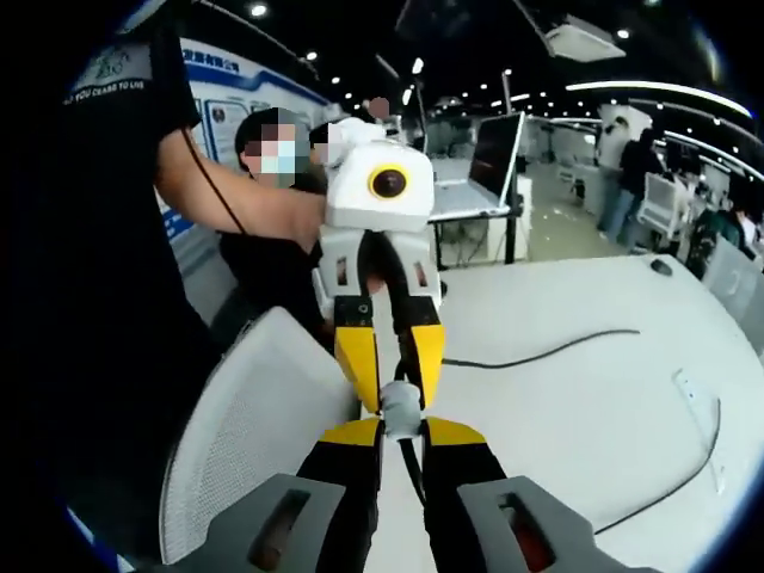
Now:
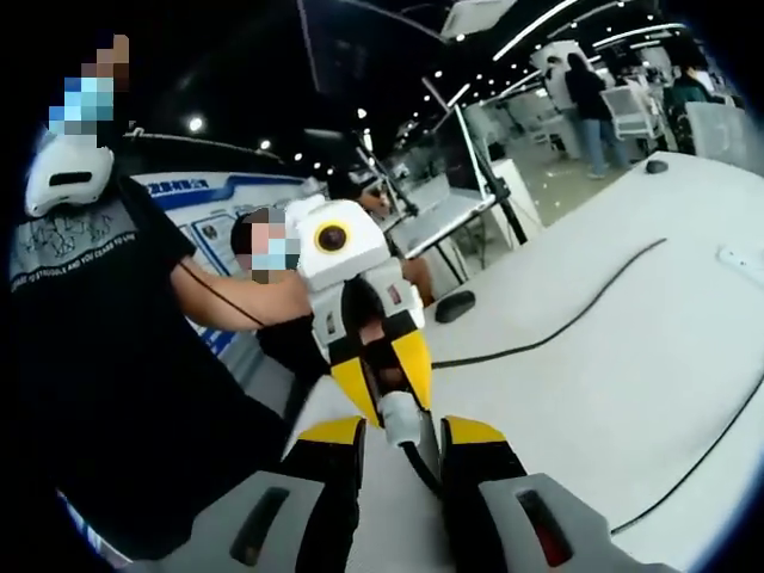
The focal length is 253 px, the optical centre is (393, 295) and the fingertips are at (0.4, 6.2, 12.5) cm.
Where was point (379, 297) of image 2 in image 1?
[403, 269]
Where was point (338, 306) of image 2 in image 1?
[354, 256]
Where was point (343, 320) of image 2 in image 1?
[358, 276]
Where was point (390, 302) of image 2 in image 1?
[415, 280]
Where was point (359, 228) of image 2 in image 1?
[419, 187]
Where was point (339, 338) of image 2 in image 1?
[351, 295]
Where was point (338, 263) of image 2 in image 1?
[375, 210]
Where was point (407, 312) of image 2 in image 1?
[431, 299]
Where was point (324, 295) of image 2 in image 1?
[338, 234]
